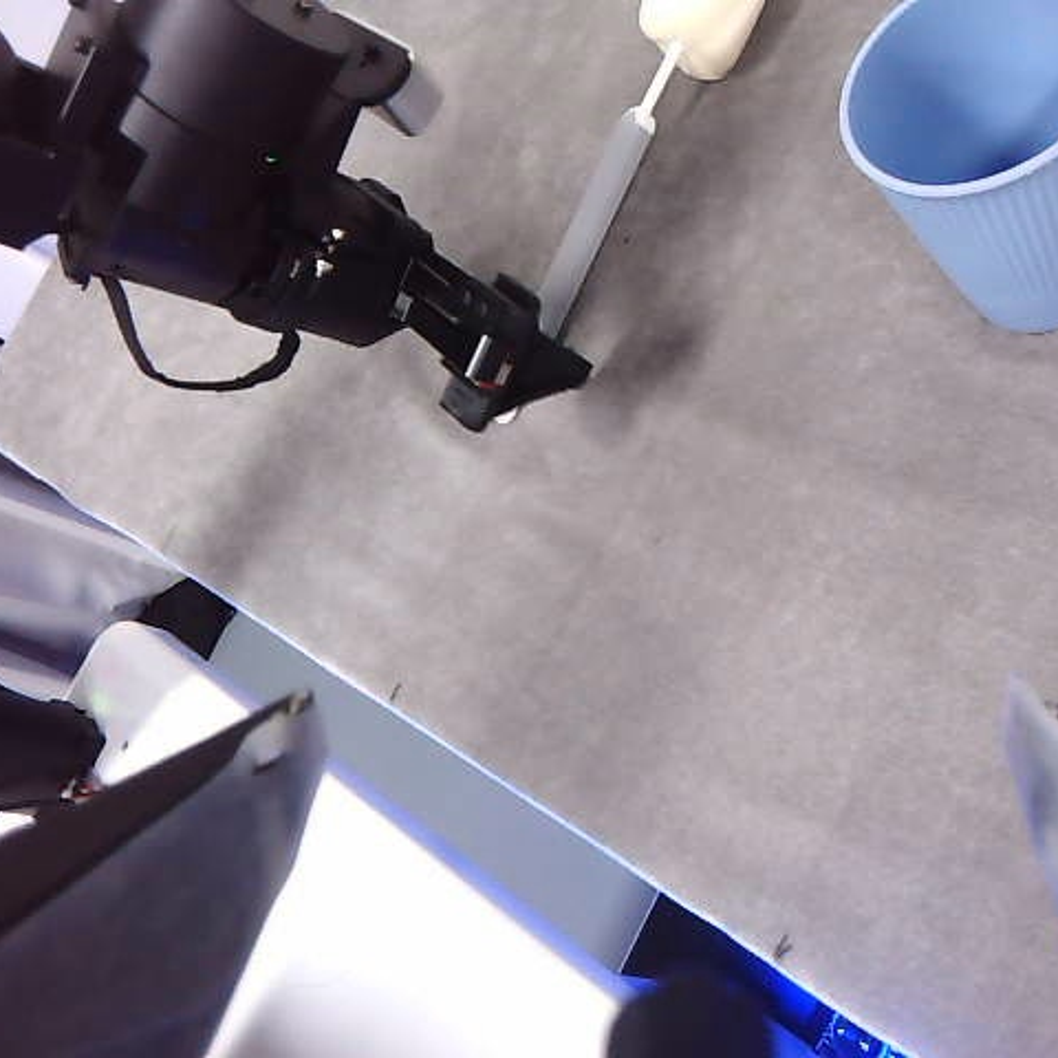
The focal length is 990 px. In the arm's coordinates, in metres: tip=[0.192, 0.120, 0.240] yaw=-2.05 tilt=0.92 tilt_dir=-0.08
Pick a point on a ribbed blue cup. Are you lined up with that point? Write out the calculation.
Ribbed blue cup: pixel (988, 109)
Going straight down, the gripper lands at: (1007, 918)
Gap right in the picture ≈ 0.039 m
Gap up in the picture ≈ 0.256 m
Picture right, in the arm's axes = (cos(yaw), sin(yaw)) = (cos(-2.05), sin(-2.05)) = (-0.461, -0.887)
Picture up, in the arm's axes = (-sin(yaw), cos(yaw)) = (0.887, -0.461)
Move = gap right · picture right + gap up · picture up = 0.039 · (-0.461, -0.887) + 0.256 · (0.887, -0.461) = (0.209, -0.153) m
New position = tip + move = (0.192, 0.120) + (0.209, -0.153) = (0.401, -0.033) m
Distance to move = √(0.209² + (-0.153)²) = 0.259 m
Lined up (within 0.02 m)? 0.259 ≥ 0.02, so no
